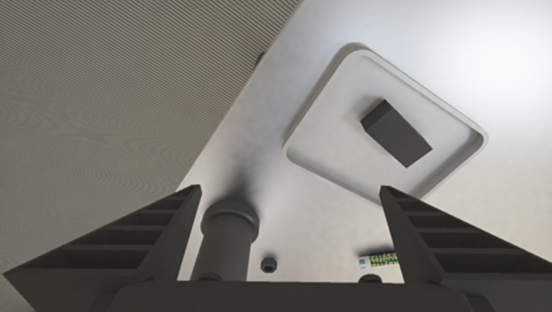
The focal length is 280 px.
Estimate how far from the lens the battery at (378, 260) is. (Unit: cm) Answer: Somewhere near 46.1 centimeters.
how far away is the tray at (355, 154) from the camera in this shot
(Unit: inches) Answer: 14.2 inches, roughly.
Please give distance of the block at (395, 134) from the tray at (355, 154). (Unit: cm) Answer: It's about 6.1 centimeters.
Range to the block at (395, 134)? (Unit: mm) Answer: Maybe 313 millimeters.
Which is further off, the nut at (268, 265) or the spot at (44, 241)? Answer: It would be the spot at (44, 241).
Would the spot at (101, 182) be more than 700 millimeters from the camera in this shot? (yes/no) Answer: Yes
